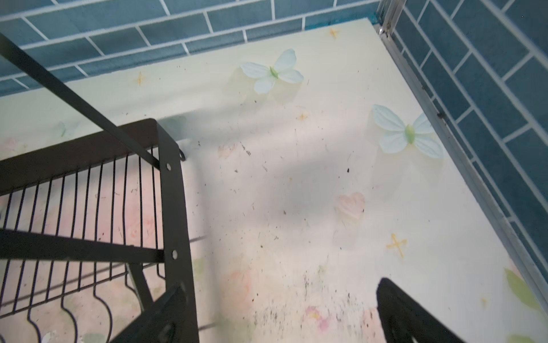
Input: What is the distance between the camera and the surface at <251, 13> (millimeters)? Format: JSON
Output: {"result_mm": 369}
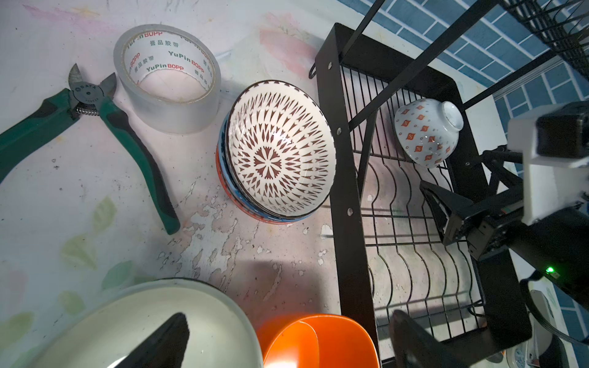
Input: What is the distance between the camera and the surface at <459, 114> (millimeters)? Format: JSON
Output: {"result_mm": 334}
